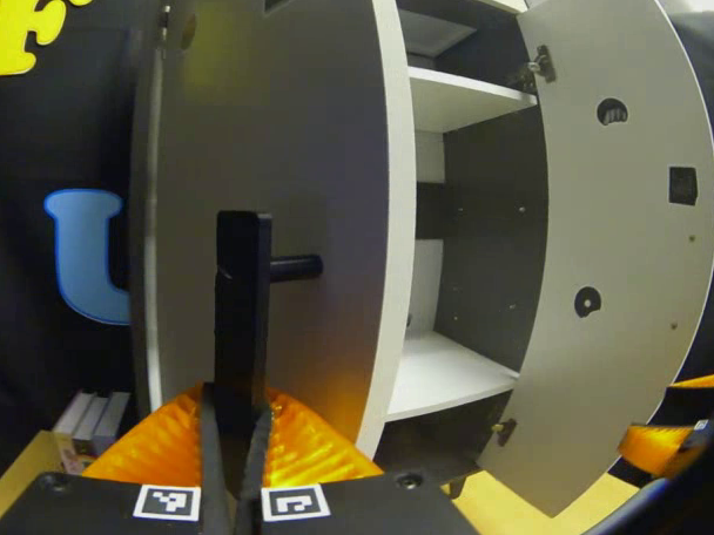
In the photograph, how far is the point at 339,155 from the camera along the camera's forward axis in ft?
0.424

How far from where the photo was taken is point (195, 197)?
0.220 metres

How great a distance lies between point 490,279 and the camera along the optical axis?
2.064 ft

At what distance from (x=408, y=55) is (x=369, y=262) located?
0.732m

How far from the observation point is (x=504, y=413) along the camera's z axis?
1.791 ft

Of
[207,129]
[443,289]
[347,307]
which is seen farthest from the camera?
[443,289]

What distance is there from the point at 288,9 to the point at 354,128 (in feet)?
0.283

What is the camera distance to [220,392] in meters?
0.123

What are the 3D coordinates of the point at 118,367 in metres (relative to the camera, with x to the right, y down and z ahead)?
(-0.458, 0.254, 0.627)

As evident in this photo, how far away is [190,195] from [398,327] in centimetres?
17.7

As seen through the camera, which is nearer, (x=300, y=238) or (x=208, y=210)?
(x=300, y=238)

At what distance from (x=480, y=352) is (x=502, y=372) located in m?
0.085

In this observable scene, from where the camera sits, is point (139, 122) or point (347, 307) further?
point (139, 122)

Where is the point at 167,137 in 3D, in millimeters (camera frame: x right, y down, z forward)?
(-147, -117, 253)

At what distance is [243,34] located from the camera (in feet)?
0.541

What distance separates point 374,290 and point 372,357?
2.6 cm

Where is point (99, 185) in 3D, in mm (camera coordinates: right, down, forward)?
(-465, -163, 551)

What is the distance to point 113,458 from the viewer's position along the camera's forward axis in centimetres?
7.5

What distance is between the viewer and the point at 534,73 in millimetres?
434

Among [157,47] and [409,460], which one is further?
[409,460]

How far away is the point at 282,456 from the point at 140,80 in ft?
1.108

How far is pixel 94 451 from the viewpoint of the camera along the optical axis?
0.377 metres

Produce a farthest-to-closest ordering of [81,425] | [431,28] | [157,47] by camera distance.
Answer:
[431,28] → [81,425] → [157,47]
